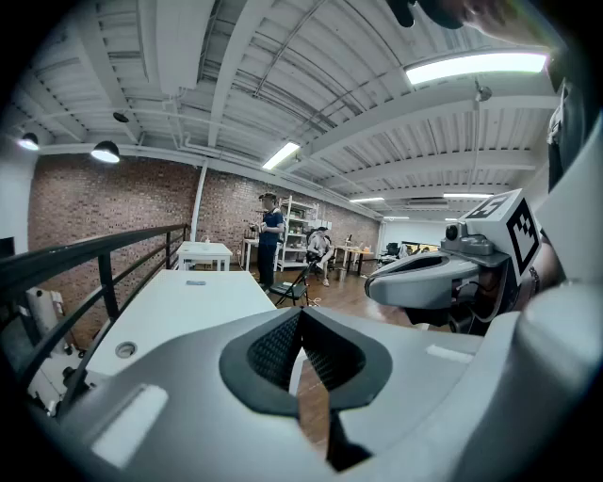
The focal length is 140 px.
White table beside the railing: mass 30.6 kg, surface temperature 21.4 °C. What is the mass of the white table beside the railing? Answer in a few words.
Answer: 30.6 kg
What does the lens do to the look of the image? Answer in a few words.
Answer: Fisheye distortion with dark corners
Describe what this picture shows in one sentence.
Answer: A wide-angle view past a gripper shows a white table beside a dark railing in a large room with brick walls, a white beamed ceiling and people in the background.
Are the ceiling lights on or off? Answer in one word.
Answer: On
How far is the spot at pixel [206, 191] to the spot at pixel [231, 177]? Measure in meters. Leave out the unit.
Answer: 0.7
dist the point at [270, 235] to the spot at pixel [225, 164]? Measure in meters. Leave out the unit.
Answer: 2.6
